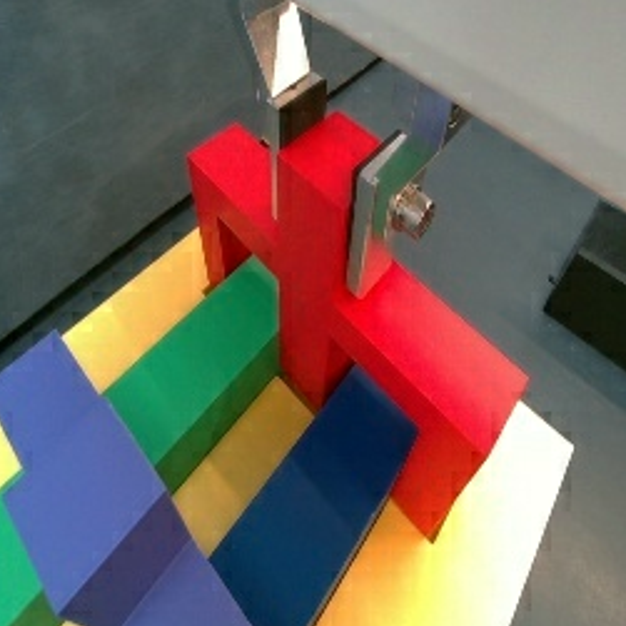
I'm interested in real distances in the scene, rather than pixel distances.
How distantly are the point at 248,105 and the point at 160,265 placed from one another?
19.0 cm

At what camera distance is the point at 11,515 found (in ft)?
0.315

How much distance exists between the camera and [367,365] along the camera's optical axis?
0.470 ft

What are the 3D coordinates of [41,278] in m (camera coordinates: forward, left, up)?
(0.275, 0.196, 0.019)

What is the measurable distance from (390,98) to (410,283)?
359 millimetres

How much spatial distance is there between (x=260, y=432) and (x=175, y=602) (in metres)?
0.079

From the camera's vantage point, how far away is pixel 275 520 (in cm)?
14.4

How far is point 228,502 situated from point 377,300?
9.6cm

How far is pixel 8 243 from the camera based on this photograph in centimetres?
26.3

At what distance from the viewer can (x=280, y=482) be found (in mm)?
151

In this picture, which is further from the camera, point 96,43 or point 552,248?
point 552,248

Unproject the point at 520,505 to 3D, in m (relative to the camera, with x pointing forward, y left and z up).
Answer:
(0.181, -0.096, -0.067)

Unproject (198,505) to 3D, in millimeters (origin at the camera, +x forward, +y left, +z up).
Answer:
(173, 51, -65)

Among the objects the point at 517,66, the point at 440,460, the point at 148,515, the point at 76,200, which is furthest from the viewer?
the point at 76,200

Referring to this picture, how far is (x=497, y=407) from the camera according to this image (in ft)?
0.417

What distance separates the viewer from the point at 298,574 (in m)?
0.135

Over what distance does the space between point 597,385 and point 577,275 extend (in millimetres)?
61

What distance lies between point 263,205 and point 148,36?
237mm

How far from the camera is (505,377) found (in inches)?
5.23

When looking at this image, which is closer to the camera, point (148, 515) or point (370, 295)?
point (148, 515)

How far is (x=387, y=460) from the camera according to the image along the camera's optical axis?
0.517 ft

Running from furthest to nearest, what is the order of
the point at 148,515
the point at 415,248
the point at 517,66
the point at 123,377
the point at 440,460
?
the point at 415,248, the point at 123,377, the point at 440,460, the point at 148,515, the point at 517,66

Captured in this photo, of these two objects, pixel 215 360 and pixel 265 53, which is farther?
pixel 215 360
